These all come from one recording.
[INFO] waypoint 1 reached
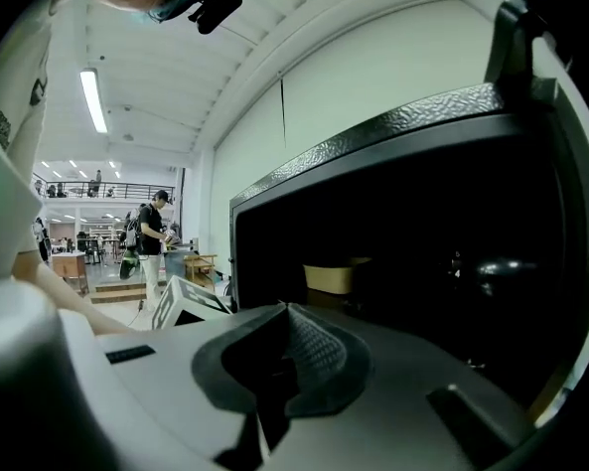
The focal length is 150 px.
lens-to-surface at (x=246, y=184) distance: 4.8 feet.
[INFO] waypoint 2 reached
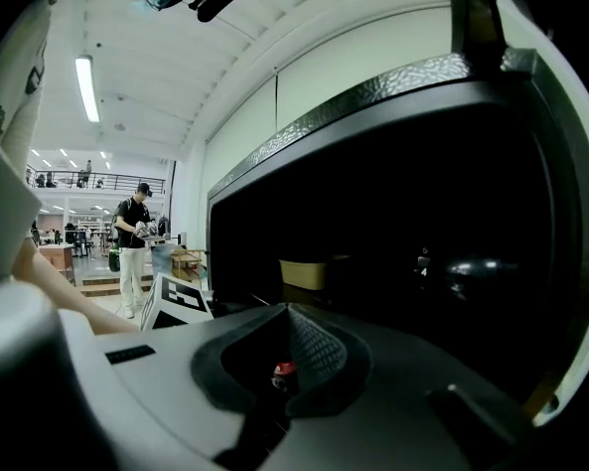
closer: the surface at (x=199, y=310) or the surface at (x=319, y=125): The surface at (x=319, y=125).
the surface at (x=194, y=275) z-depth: 5.5 feet.
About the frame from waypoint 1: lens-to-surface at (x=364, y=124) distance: 0.3 feet.
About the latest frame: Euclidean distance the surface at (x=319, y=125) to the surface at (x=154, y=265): 8.5 feet.
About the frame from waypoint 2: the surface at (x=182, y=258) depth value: 5.0 feet.
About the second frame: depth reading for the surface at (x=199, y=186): 7.0 feet.
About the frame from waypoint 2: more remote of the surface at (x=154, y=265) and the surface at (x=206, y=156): The surface at (x=206, y=156).
